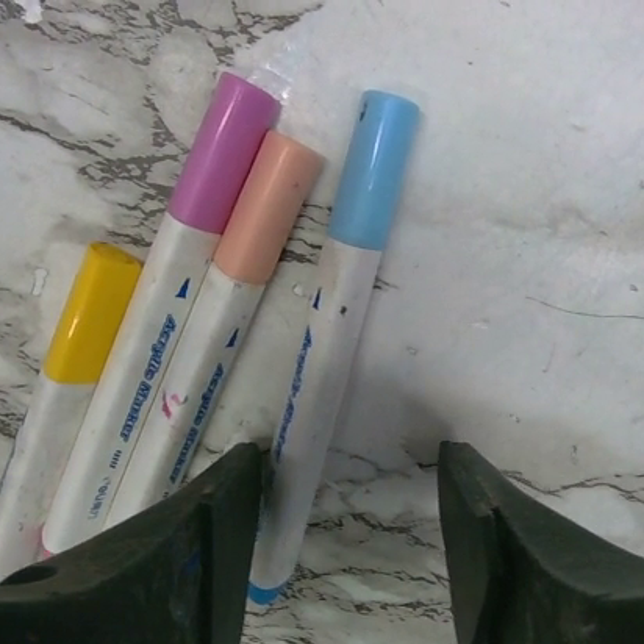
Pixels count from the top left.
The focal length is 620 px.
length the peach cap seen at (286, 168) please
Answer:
3.1 centimetres
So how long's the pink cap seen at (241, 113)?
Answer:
3.0 centimetres
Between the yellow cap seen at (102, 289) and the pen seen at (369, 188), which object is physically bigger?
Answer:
the pen
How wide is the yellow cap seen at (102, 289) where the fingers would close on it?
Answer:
1.2 centimetres
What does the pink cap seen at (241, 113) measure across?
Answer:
1.2 centimetres
